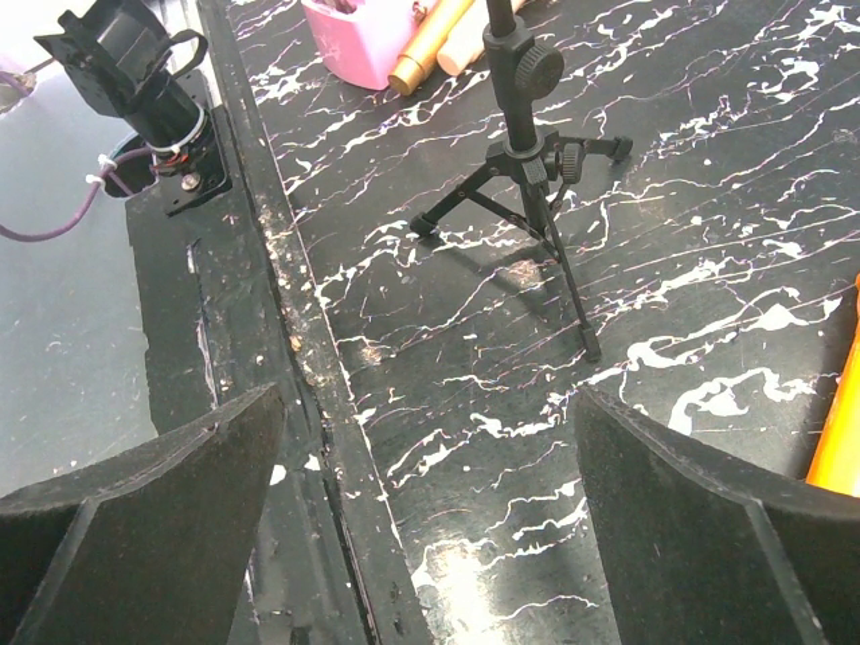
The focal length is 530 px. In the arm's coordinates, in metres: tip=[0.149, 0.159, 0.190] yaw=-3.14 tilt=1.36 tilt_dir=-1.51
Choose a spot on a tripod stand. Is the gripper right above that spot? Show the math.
Tripod stand: pixel (535, 155)
Going straight down, the gripper lands at: (511, 503)
Offset right in the picture: about 0.037 m
Offset up in the picture: about 0.156 m
Picture right, in the arm's axes = (cos(yaw), sin(yaw)) = (cos(-3.14), sin(-3.14)) = (-1.000, -0.002)
Picture up, in the arm's axes = (-sin(yaw), cos(yaw)) = (0.002, -1.000)
Move = offset right * picture right + offset up * picture up = 0.037 * (-1.000, -0.002) + 0.156 * (0.002, -1.000) = (-0.037, -0.156) m
Target = tip + move = (0.149, 0.159) + (-0.037, -0.156) = (0.112, 0.003) m
Length of the move = sqrt((-0.037)^2 + (-0.156)^2) = 0.160 m
Lined up (within 0.02 m)? 0.160 >= 0.02, so no
